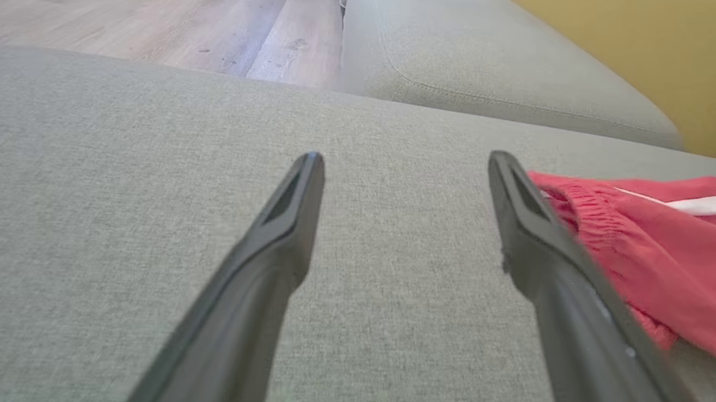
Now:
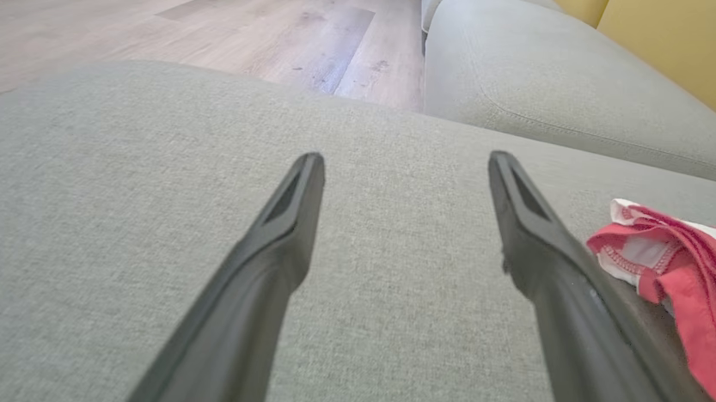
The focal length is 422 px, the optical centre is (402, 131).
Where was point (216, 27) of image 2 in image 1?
[109, 10]
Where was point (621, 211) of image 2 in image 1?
hidden
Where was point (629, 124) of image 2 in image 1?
[533, 88]
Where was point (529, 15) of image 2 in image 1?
out of view
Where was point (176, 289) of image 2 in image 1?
out of view
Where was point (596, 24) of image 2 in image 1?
out of view
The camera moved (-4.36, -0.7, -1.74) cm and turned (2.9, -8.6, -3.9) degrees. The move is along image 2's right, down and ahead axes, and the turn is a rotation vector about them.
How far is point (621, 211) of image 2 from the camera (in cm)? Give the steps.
In image 1: hidden, so can't triangulate
Estimated depth ~ 25.8 cm
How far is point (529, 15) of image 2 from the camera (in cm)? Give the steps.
In image 1: out of view, so can't triangulate
Estimated depth ~ 122.6 cm
